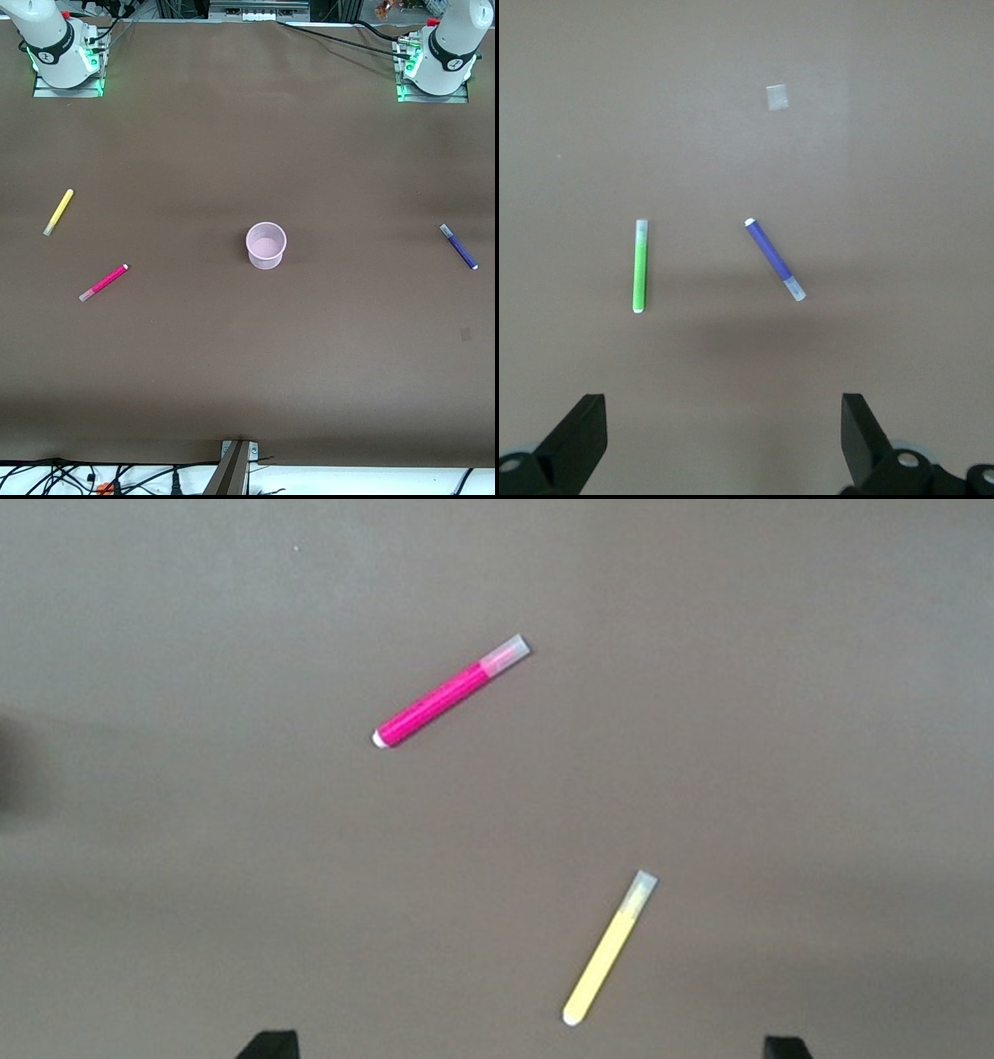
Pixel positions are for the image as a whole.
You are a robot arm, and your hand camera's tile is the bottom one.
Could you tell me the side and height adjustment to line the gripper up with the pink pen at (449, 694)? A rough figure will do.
left: 9 cm and up: 6 cm

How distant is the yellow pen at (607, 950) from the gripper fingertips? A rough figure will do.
45 cm

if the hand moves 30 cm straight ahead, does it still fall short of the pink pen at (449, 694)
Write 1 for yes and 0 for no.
1

